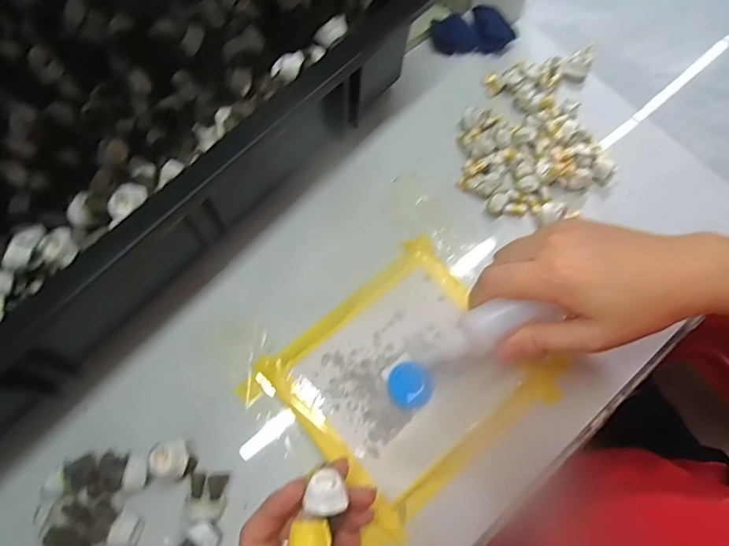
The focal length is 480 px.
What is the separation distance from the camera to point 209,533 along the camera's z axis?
279mm

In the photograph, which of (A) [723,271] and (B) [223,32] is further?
(B) [223,32]

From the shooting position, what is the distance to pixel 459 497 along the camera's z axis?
1.010ft

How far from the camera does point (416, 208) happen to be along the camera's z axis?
37.4 centimetres

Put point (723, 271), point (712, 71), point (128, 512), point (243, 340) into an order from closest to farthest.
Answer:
1. point (723, 271)
2. point (128, 512)
3. point (243, 340)
4. point (712, 71)

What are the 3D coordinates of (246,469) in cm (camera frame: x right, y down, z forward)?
(-7.5, 12.4, 30.2)

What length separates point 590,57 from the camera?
40.5cm

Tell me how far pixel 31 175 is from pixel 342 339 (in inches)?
9.40

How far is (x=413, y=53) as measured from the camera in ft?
1.39

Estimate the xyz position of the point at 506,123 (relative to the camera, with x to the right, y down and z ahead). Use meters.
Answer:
(0.115, -0.122, 0.386)

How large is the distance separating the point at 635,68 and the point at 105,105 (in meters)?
0.44

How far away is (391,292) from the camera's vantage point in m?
0.35

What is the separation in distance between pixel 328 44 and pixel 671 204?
1.096 ft

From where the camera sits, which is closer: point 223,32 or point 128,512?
point 128,512

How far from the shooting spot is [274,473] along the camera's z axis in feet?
1.00

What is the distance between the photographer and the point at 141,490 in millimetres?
291

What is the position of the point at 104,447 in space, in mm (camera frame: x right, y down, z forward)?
(-160, 107, 293)

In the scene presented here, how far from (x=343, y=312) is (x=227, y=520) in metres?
0.15

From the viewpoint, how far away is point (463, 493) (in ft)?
1.01

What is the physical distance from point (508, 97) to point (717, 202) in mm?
198

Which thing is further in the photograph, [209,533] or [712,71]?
[712,71]

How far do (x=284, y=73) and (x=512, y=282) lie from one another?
20.5cm

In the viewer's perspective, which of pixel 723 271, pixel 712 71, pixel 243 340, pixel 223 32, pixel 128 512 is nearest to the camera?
pixel 723 271
